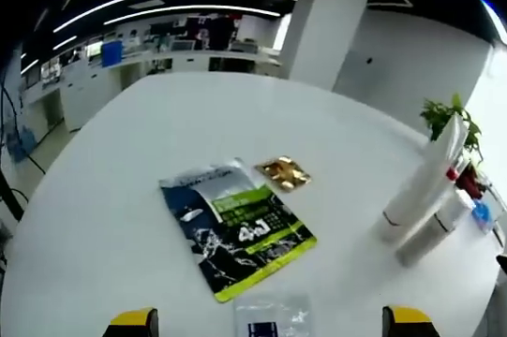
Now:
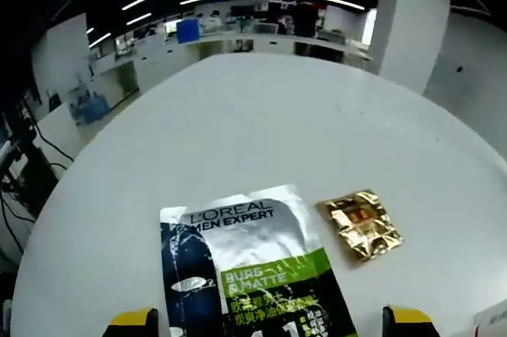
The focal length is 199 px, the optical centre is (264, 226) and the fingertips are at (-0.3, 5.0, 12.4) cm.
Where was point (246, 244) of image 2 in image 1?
[220, 188]
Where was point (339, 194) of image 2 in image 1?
[266, 160]
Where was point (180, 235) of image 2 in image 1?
[177, 191]
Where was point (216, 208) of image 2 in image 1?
[195, 175]
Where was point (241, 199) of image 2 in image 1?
[208, 168]
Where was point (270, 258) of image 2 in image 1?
[236, 192]
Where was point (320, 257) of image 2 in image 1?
[265, 189]
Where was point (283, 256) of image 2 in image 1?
[243, 191]
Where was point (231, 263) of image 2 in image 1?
[215, 197]
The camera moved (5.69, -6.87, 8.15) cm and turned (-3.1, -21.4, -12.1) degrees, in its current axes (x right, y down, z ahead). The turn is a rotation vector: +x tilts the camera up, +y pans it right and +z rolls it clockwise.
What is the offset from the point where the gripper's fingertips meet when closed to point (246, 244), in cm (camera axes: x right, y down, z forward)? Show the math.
Same point in image 1: (220, 188)
Lens distortion: small
Corrected for the turn = (220, 188) rotated by (3.1, 21.4, 12.1) degrees = (305, 176)
Disparity in y = 176 - 244 = -68 px
Pixels from centre = 176 - 226 = -50 px
Depth = (focal length * move down - pixels from centre * move ahead) / disparity = (199 * (-6.87) - (-50) * 8.15) / (-68) = (-1367.13 - (-407.5)) / (-68) = -959.63 / (-68) = 14.1 cm
Right of the camera = (x - centre x) * depth / focal length = (246 - 264) * 14.1 / 199 = -1.3 cm
Down from the camera = (y - centre y) * depth / focal length = (244 - 226) * 14.1 / 199 = 1.3 cm
Offset = (right, down, depth) - fingertips = (-1.3, 1.3, 14.1) - (-0.3, 5.0, 12.4) = (-1.0, -3.7, 1.7) cm
Is that point where the fingertips would close? no
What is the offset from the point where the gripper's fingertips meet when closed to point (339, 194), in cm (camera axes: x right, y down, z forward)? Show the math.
Same point in image 1: (266, 160)
Lens distortion: too large to triangulate
Estimated depth: about 16.8 cm
Right of the camera: about 6.8 cm
Down from the camera: about -2.9 cm
Offset = (right, down, depth) - fingertips = (6.8, -2.9, 16.8) - (-0.3, 5.0, 12.4) = (7.1, -7.9, 4.4) cm
Is that point where the fingertips would close? no
